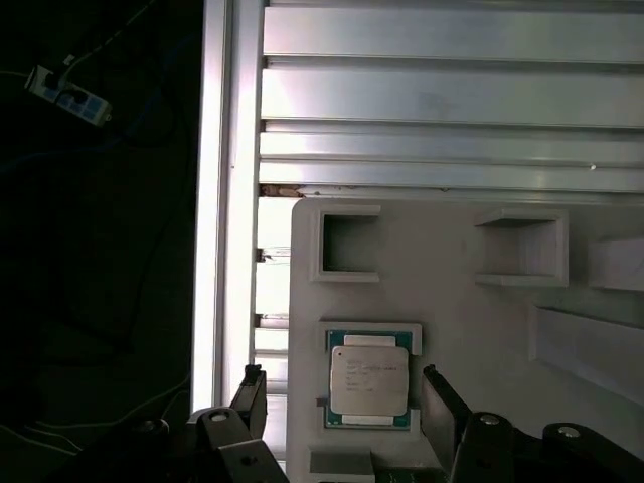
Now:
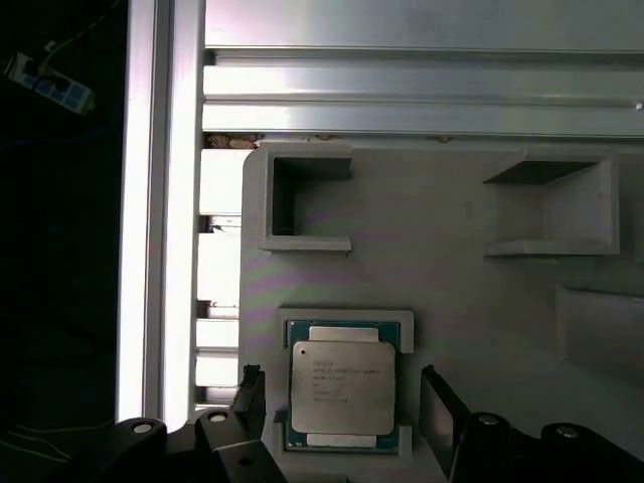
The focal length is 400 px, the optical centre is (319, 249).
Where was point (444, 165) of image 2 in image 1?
[444, 212]
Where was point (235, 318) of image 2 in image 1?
[285, 328]
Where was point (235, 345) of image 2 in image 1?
[286, 349]
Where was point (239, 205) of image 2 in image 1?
[288, 242]
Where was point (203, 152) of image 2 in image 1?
[260, 200]
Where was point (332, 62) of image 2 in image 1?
[359, 131]
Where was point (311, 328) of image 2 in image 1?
[345, 336]
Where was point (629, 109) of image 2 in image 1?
[585, 168]
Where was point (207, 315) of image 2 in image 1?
[260, 325]
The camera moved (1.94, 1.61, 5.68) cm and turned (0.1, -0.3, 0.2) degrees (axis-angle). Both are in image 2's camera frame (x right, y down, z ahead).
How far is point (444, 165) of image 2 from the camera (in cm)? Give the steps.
Match in image 1: (444, 212)
Lens distortion: small
With the camera's turn undone = (444, 212) rotated by (-0.1, 0.3, -0.2) degrees = (446, 212)
Shift in y = 212 - 165 = 47 px
Pixels from centre = 212 - 249 = -37 px
Depth = (focal length * move down - pixels from centre * move ahead) / shift = (400 * 1.61 - (-37) * 5.68) / 47 = (644 - (-210.16)) / 47 = 854.16 / 47 = 18.2 cm
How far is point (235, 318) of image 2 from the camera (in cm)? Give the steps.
Match in image 1: (285, 328)
Lens distortion: small
With the camera's turn undone = (285, 328) rotated by (-0.1, 0.3, -0.2) degrees = (287, 329)
Shift in x = 287 - 235 = 52 px
Pixels from centre = 287 - 319 = -32 px
Depth = (focal length * move right - pixels from centre * move ahead) / shift = (400 * 1.94 - (-32) * 5.68) / 52 = (776 - (-181.76)) / 52 = 957.76 / 52 = 18.4 cm
